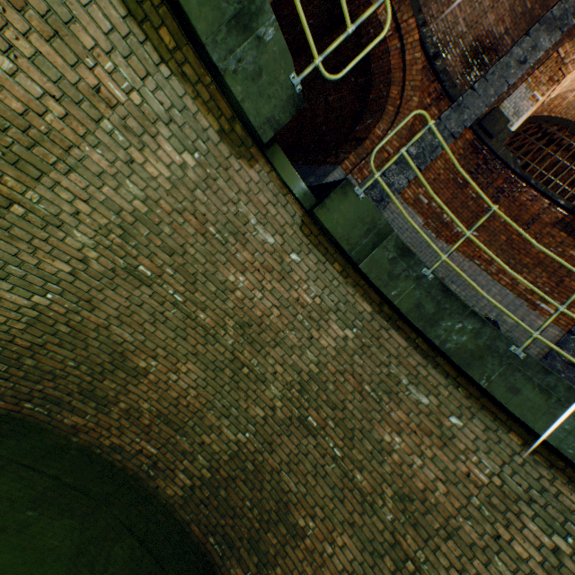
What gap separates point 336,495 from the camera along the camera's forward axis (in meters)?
3.95

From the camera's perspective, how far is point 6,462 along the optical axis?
3666mm

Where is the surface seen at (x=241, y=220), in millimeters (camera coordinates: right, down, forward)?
(-590, -854, 3668)

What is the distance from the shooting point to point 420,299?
3.90 metres

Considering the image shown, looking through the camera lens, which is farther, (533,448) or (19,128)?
(533,448)

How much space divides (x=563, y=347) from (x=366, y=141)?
6286mm

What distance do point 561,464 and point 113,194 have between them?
575 centimetres

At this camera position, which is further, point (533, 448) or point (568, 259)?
point (568, 259)

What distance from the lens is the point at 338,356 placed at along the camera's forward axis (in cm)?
424

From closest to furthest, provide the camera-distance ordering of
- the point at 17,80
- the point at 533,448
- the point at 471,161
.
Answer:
the point at 17,80 < the point at 533,448 < the point at 471,161

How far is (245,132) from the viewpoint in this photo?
325 centimetres

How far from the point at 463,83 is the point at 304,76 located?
6.78 m

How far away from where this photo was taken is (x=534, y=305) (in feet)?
21.8

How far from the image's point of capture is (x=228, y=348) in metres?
4.09

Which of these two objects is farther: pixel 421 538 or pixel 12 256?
pixel 421 538

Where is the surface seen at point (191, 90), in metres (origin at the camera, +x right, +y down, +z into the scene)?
(-0.93, -1.92, 2.79)

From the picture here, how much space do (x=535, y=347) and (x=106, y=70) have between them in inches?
339

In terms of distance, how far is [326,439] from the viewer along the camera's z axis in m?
4.13

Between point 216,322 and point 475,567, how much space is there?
415 cm

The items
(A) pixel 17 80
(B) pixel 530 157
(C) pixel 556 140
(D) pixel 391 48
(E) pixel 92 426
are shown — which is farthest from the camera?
(B) pixel 530 157

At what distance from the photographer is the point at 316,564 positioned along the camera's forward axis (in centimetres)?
377

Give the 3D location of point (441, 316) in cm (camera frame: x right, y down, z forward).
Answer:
(206, 39, 385)

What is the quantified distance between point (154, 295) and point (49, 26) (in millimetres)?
2505
